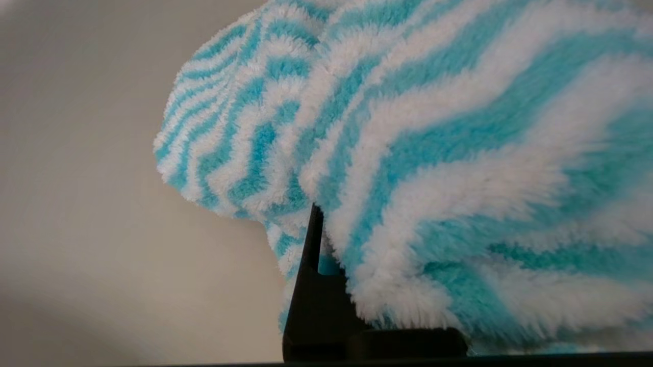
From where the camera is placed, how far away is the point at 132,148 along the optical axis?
207 mm

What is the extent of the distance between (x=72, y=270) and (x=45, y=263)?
0.015m

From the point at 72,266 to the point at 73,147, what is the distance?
70 mm

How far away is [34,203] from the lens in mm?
191

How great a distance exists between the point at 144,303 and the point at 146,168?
0.267ft

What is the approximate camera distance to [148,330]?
0.191 m

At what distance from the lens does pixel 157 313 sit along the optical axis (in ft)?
0.634

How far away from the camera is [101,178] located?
20.2 centimetres

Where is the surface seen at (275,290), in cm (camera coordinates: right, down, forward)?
(-3.2, 6.3, 19.8)

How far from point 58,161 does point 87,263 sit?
0.062m

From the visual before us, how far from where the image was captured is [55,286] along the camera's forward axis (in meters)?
0.188

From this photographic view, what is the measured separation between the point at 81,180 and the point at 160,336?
4.13 inches

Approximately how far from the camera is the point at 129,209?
0.204 meters

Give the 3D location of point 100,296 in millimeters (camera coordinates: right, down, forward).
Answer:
(-133, 65, 191)

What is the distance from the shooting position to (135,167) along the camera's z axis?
207 mm

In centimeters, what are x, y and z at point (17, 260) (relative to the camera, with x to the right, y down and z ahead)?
(-17.6, 4.3, 18.6)

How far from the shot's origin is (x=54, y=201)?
0.193 m

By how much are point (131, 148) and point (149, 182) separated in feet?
0.080
